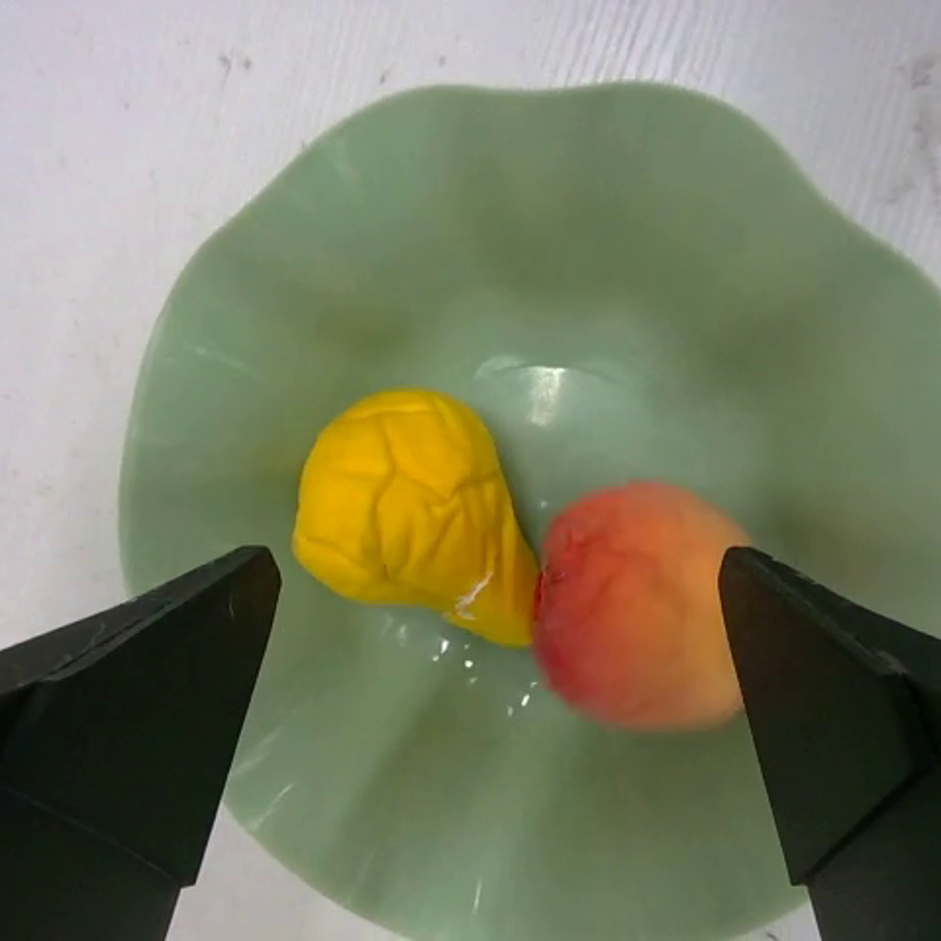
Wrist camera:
Question: Tell me how wide the yellow pear at pixel (408, 504) is. A rough figure will do. Answer in a sentence.
Answer: Measured across, the yellow pear at pixel (408, 504) comes to 0.06 m.

Question: How far does the yellow pear at pixel (408, 504) sit from the pale green scalloped fruit bowl at pixel (553, 236)? A rough figure will do. Answer in a sentence.
Answer: A string stretched from the pale green scalloped fruit bowl at pixel (553, 236) to the yellow pear at pixel (408, 504) would measure 0.09 m.

Question: How far is the pale green scalloped fruit bowl at pixel (553, 236) from me, looking through this camera? A rough figure will do. Answer in a sentence.
Answer: From the viewpoint of this photo, the pale green scalloped fruit bowl at pixel (553, 236) is 0.21 m away.

Question: Can you tell how far the yellow pear at pixel (408, 504) is from the camera? A rough figure will do. Answer in a sentence.
Answer: The depth at the yellow pear at pixel (408, 504) is 0.20 m.

